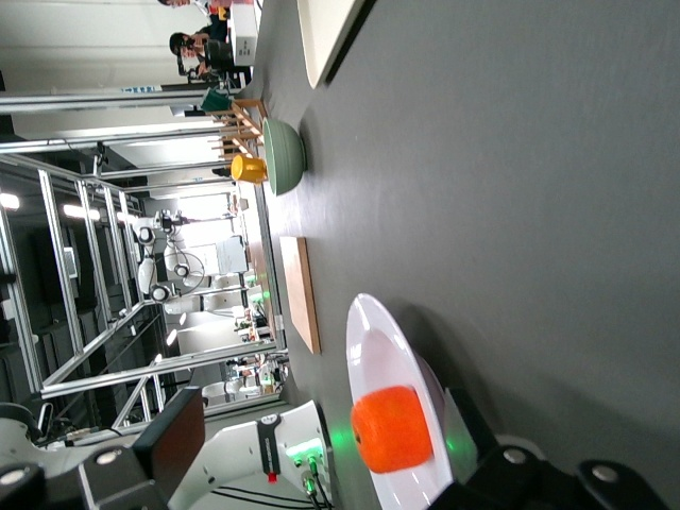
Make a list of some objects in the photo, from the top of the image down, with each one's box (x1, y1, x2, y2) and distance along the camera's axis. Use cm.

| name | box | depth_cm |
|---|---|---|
| white tray | [298, 0, 366, 88] | 44.9 |
| white box | [231, 3, 258, 66] | 114.7 |
| wooden dish rack | [211, 99, 267, 163] | 119.1 |
| green bowl | [264, 118, 306, 196] | 65.9 |
| yellow mug | [231, 155, 267, 184] | 106.6 |
| wooden cutting board | [280, 237, 321, 354] | 86.3 |
| white tray | [346, 294, 454, 510] | 38.9 |
| orange fruit | [351, 386, 432, 474] | 31.7 |

